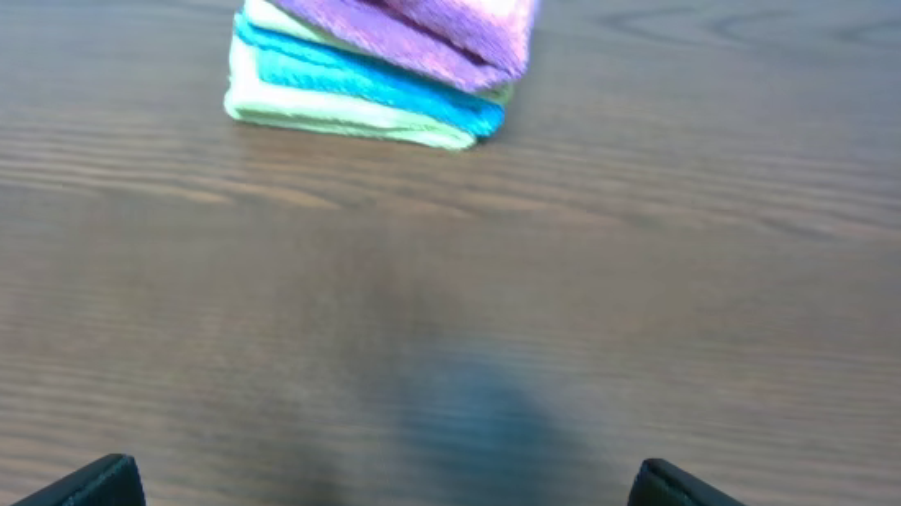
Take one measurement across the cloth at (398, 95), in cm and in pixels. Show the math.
Real size ≈ 14.4 cm
Endpoints: (259, 50), (495, 128)
Apparent size = √((495 - 259)² + (128 - 50)²) = 249 px
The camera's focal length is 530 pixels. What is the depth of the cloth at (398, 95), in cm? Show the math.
Distance = focal length × real size / apparent size = 530 × 14.4 / 249 = 30.7 cm
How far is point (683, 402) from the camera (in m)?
0.230
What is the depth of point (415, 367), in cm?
23.7
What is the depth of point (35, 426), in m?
0.216
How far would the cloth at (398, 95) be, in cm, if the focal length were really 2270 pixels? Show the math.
Distance = focal length × real size / apparent size = 2270 × 14.4 / 249 = 131.3 cm
